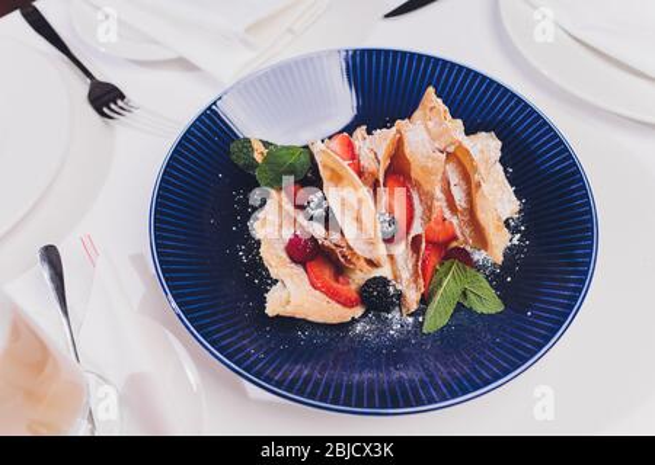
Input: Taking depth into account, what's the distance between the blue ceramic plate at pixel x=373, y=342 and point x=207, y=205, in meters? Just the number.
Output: 0.14
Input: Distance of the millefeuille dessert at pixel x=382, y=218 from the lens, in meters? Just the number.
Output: 0.64
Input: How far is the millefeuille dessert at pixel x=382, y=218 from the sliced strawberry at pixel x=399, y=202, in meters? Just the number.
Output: 0.02
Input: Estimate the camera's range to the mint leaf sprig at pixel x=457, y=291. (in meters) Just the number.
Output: 0.62
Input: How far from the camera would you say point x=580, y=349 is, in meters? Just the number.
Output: 0.63
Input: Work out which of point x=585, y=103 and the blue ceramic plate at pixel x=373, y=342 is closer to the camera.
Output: blue ceramic plate at pixel x=373, y=342
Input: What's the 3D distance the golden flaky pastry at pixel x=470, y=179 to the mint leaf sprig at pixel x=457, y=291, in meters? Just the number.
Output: 0.08
